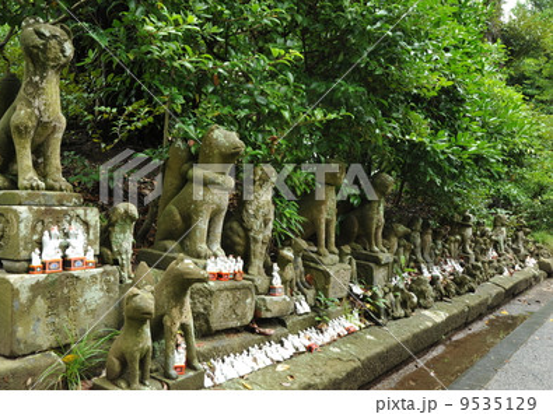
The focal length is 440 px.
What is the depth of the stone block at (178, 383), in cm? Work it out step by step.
Opposite edges: (150, 377), (204, 377)
Actual size ≈ 32.6 cm
Size in the image = 204 - 150 = 54 px
Depth = focal length · actual size / size in the image = 440 · 32.6 / 54 = 265.6 cm
